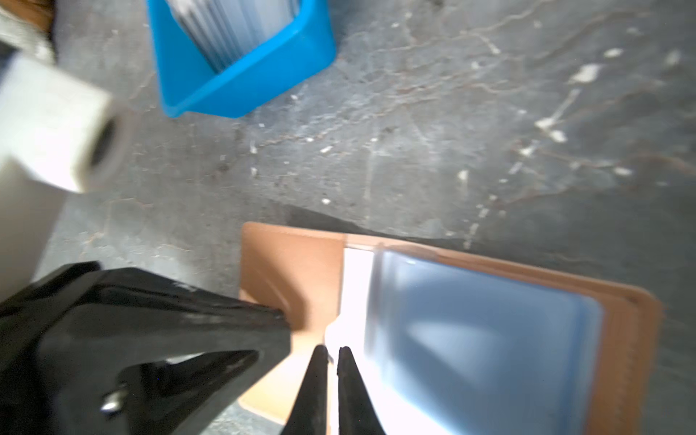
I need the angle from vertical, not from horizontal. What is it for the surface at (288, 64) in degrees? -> 11
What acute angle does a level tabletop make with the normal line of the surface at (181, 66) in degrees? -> 27
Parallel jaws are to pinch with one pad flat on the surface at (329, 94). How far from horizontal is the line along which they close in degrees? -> 90
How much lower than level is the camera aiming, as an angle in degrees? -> 66
